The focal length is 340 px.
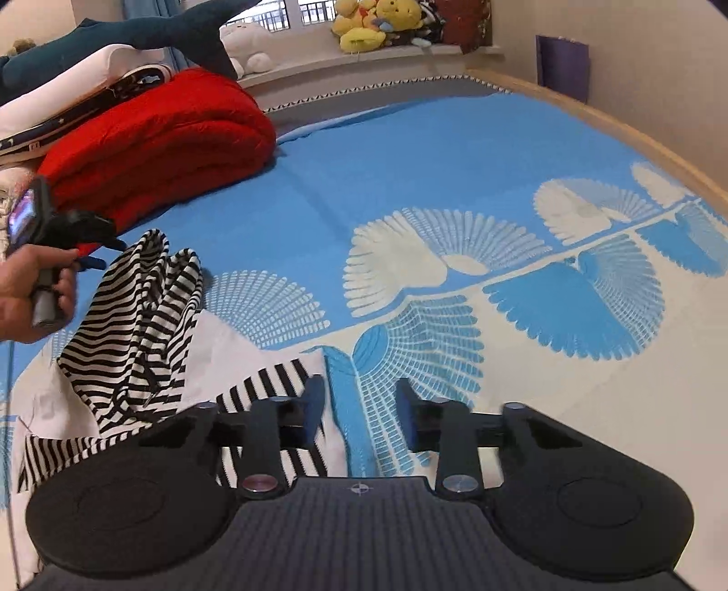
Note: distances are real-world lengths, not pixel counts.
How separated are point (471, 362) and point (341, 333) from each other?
122 millimetres

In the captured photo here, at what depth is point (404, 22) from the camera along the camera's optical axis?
0.897 metres

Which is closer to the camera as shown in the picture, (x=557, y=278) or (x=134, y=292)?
(x=557, y=278)

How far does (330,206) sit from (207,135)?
28.3cm

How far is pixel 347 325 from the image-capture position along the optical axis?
320 mm

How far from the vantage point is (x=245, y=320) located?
34.7cm

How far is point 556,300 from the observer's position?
297mm

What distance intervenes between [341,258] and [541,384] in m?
0.254

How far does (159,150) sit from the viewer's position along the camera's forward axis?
48.8 cm

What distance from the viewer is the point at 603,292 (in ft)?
0.959

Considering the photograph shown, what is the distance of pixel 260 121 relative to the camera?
0.566 m

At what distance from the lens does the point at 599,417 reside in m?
0.211

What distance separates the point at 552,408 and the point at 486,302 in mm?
123

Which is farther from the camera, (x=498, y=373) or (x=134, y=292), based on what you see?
(x=134, y=292)

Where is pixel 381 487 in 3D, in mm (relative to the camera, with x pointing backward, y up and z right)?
(-57, -34, 4)

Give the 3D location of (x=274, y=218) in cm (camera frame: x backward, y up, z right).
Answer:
(-48.1, 12.8, -12.9)

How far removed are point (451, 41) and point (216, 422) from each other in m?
1.377

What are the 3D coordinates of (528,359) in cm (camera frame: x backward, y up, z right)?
(-26.1, -4.6, 14.2)

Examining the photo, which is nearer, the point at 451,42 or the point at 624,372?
the point at 624,372

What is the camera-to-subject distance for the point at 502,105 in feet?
2.417

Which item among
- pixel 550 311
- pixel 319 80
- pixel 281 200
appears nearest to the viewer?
pixel 550 311

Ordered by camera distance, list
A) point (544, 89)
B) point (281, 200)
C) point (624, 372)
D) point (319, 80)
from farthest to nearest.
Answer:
point (319, 80) → point (544, 89) → point (281, 200) → point (624, 372)

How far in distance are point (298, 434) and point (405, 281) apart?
27.3 centimetres
